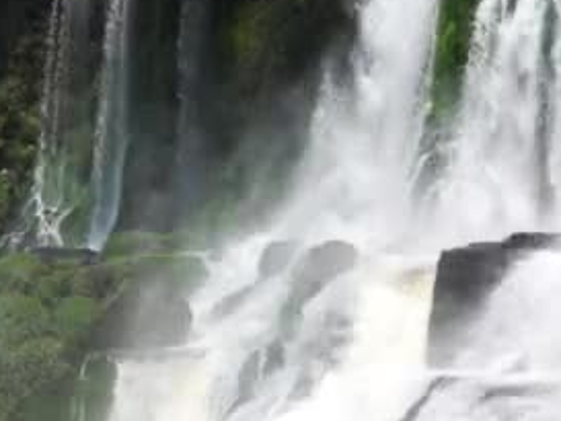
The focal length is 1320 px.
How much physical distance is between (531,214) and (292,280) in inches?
155

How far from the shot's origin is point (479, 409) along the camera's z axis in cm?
1049

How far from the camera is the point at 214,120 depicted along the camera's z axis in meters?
24.8

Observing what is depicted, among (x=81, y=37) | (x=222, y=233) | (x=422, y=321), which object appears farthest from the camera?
(x=81, y=37)

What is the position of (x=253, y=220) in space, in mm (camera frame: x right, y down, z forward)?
(-452, 174, 22330)

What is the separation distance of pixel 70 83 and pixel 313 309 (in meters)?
14.3

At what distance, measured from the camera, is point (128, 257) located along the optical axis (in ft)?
60.1

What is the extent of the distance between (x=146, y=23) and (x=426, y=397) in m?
16.1

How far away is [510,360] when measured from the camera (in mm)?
12675

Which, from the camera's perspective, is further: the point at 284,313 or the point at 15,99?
the point at 15,99

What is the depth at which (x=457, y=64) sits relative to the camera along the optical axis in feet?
63.6

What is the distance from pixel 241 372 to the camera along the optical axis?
1454 cm

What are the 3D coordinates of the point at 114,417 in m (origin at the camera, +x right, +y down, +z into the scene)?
(-1.85, 2.31, 14.71)

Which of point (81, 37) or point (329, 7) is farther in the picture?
point (81, 37)

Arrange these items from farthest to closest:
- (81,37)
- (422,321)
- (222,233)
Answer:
(81,37) > (222,233) > (422,321)

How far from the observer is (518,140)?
1848 cm

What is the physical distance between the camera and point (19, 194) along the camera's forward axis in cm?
2809

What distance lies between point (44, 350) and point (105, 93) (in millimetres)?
12336

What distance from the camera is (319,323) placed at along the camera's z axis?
14.5 metres

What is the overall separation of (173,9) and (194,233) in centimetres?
548

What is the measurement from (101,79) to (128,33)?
4.12ft

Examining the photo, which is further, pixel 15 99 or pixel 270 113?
pixel 15 99

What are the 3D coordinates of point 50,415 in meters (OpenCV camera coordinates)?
(-2.48, 2.22, 14.30)
